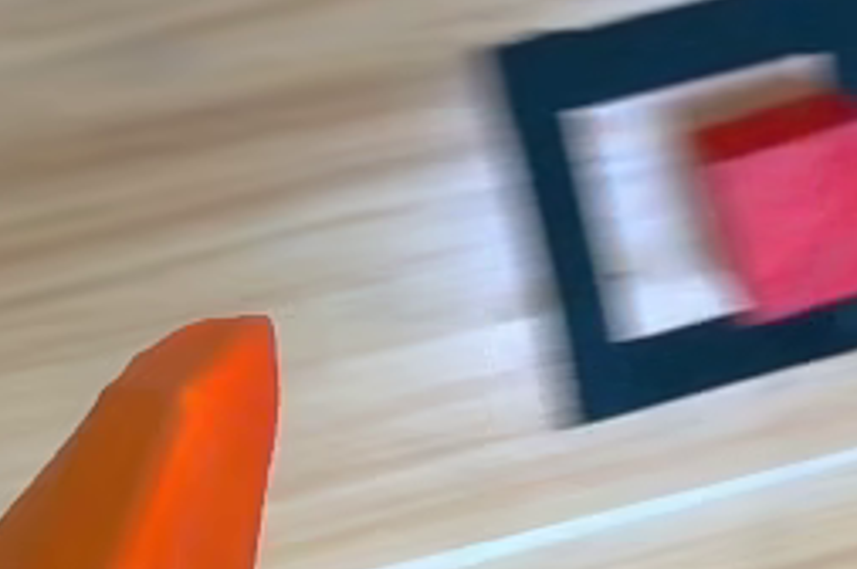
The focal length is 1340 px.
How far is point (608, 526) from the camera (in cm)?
36.4
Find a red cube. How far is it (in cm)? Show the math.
Location: (801, 171)
Opposite edges: (779, 107), (834, 299)
Size in the image = √((834 − 779)² + (299 − 107)²) = 200 px
Physical size ≈ 4.7 cm
Depth = focal length × physical size / size in the image = 1340 × 4.7 / 200 = 31.5 cm
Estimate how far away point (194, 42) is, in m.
0.312
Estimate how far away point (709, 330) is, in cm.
35.1
